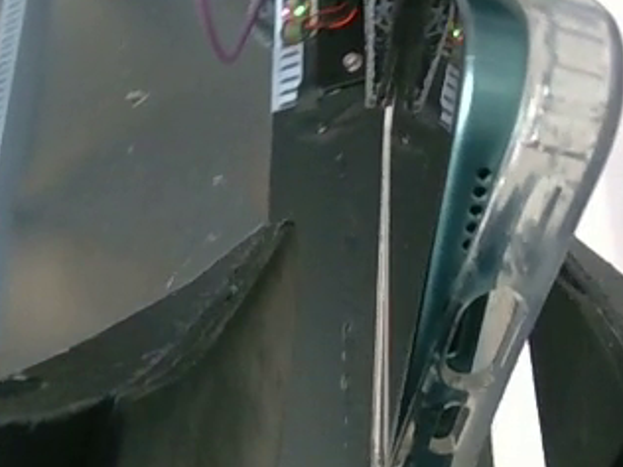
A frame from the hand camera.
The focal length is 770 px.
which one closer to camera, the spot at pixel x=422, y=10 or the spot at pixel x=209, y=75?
the spot at pixel x=422, y=10

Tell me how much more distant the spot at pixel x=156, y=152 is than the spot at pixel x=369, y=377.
6.4in

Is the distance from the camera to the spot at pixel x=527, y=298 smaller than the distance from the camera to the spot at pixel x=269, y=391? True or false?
true

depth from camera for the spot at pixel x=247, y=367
4.1in

